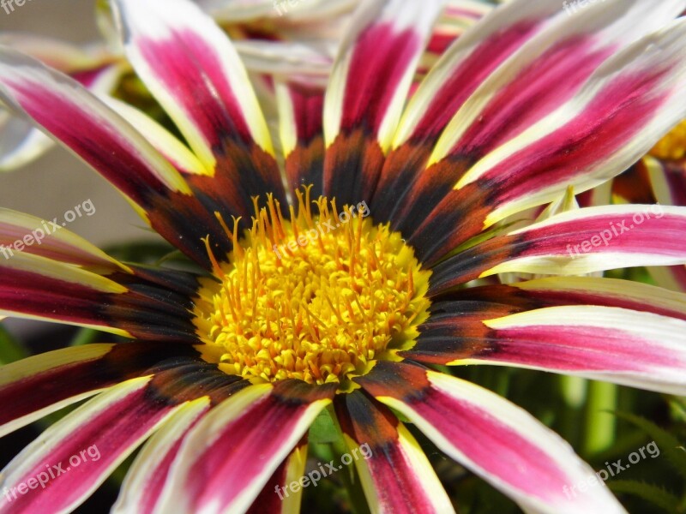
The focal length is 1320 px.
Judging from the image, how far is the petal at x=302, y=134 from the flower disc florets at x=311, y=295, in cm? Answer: 2.0 centimeters
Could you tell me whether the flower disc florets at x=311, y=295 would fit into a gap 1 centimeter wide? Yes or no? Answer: no
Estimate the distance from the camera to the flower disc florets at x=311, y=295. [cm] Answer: 12.4 centimeters
